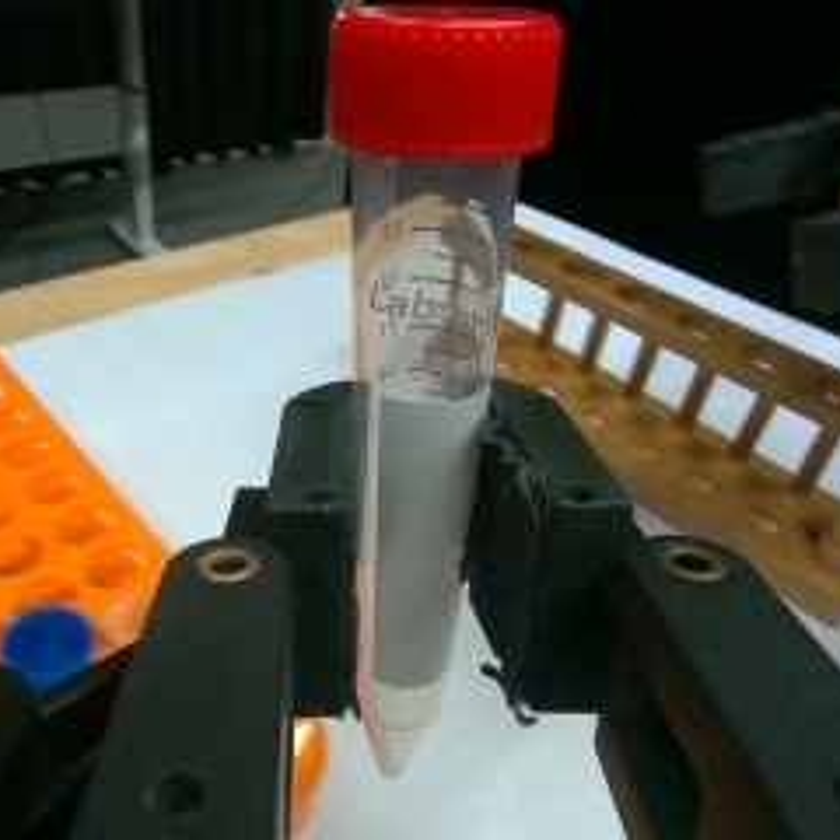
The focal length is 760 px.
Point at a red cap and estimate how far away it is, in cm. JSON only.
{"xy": [442, 75], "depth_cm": 6.6}
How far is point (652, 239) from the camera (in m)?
1.078
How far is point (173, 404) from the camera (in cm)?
38.4
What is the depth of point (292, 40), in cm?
240.5
